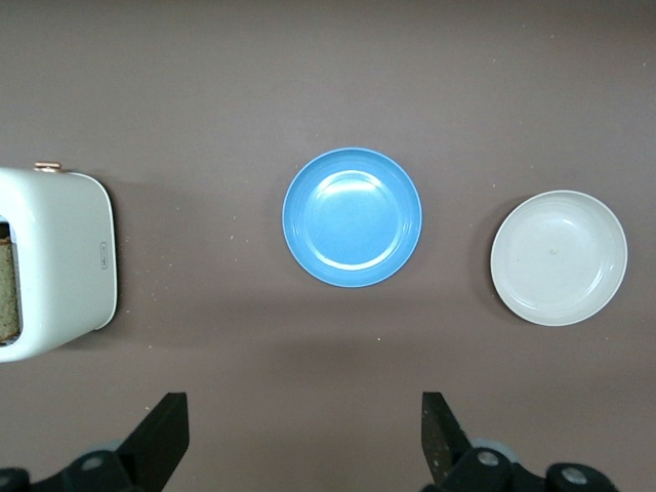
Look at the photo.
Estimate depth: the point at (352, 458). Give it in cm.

62.9 cm

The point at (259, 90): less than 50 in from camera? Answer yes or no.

yes

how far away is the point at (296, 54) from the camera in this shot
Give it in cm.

56.8 cm

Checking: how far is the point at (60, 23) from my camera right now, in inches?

22.2 in

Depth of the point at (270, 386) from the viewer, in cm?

61.8 cm

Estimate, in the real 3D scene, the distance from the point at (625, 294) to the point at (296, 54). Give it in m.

0.609 m

